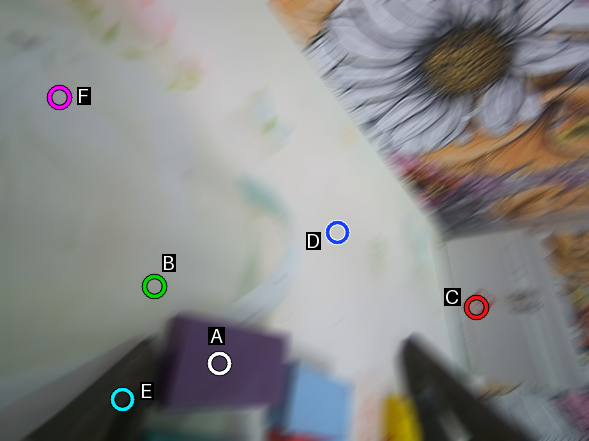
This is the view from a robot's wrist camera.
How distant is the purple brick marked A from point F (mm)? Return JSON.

{"answer_mm": 114}

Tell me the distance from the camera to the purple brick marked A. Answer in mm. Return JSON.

{"answer_mm": 100}

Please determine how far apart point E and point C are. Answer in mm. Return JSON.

{"answer_mm": 602}

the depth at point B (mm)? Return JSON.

{"answer_mm": 100}

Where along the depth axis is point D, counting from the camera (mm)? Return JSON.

{"answer_mm": 232}

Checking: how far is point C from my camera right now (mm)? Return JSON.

{"answer_mm": 506}

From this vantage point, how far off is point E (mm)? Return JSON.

{"answer_mm": 74}

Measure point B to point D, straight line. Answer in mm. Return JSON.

{"answer_mm": 165}

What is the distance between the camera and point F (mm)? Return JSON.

{"answer_mm": 87}

